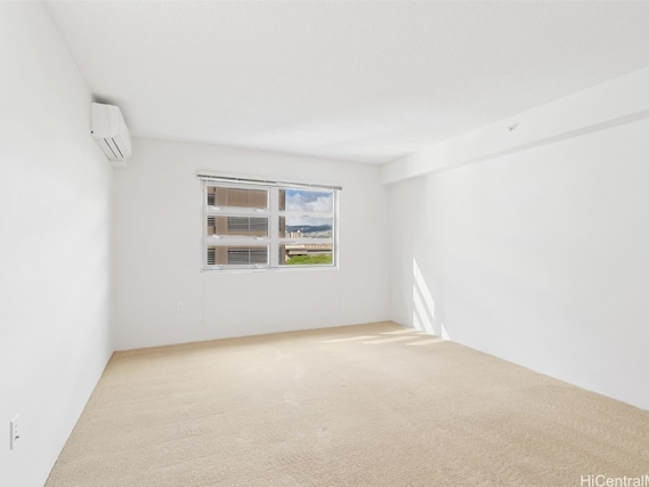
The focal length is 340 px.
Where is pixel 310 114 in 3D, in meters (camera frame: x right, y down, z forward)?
(-0.14, -1.25, 3.24)

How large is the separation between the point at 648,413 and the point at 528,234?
1607 mm

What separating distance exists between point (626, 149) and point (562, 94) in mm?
649

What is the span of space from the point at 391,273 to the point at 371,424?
321 centimetres

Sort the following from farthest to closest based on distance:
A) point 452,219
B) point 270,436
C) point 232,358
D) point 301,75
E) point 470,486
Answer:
1. point 452,219
2. point 232,358
3. point 301,75
4. point 270,436
5. point 470,486

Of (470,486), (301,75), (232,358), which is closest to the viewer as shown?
(470,486)

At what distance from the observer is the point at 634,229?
2.63 meters

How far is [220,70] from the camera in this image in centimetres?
238

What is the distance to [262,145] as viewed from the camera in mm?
4201

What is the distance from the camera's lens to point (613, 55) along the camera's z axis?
229cm

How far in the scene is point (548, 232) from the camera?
127 inches

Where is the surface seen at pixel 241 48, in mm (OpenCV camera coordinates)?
(-538, -1248, 2121)

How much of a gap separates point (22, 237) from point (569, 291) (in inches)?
152

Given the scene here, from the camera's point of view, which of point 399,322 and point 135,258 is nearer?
point 135,258

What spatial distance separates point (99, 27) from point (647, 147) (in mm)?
3767

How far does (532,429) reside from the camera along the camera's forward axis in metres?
2.24

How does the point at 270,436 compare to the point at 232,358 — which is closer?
the point at 270,436

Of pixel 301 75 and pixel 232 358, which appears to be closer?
pixel 301 75

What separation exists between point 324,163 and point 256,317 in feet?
7.75

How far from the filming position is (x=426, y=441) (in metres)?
2.08

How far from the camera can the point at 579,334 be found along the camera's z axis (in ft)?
9.75

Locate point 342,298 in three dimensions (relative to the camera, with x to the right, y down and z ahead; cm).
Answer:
(26, 81, 499)

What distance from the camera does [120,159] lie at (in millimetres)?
3294
